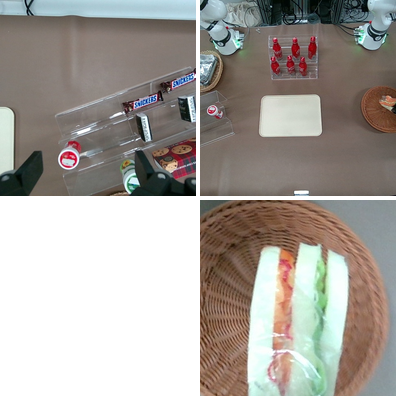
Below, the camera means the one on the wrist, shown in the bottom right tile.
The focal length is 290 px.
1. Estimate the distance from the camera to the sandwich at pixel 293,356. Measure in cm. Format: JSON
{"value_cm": 12.4}
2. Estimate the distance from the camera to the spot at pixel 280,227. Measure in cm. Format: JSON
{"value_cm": 38.7}
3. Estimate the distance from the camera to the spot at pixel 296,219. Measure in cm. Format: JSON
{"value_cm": 35.9}
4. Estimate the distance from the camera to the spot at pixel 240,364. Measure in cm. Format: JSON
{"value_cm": 43.0}
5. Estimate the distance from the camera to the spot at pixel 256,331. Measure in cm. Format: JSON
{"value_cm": 13.2}
